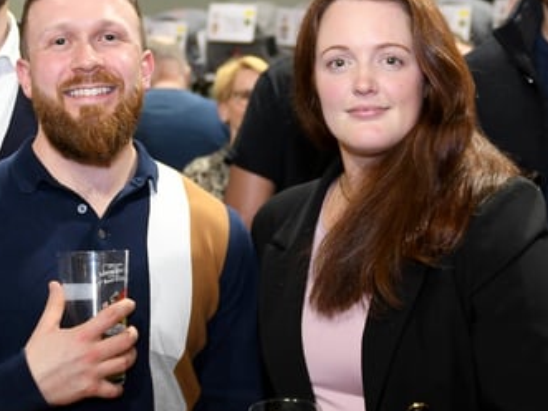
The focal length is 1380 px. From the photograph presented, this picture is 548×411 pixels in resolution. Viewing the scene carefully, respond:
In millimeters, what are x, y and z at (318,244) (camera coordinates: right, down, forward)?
(65, 57, 2017)

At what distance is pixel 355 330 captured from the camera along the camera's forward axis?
1920 millimetres

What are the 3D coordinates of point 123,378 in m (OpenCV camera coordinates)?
(-0.20, 0.23, 1.83)

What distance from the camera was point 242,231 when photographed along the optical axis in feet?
6.89

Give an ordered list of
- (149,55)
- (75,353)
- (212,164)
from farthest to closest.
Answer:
(212,164) → (149,55) → (75,353)

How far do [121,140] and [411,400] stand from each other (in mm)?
551

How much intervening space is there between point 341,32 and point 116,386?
1.98ft

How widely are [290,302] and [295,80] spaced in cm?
37

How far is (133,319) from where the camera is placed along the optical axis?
1974mm

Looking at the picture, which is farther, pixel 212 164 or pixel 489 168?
pixel 212 164

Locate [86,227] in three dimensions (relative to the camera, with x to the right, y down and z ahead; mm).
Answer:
(-267, 32, 1972)

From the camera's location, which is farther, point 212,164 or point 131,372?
point 212,164

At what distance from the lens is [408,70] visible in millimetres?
1972

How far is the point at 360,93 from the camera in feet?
6.43

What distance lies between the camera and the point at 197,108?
4811mm

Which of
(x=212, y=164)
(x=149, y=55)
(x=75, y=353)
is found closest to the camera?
(x=75, y=353)

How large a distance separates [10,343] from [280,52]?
262 inches

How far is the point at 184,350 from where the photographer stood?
199cm

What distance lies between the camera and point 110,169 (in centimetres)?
202

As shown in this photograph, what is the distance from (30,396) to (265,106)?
1.46m

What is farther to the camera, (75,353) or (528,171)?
(528,171)

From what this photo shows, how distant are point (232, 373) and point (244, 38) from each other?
6.35m

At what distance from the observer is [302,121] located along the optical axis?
2190 mm
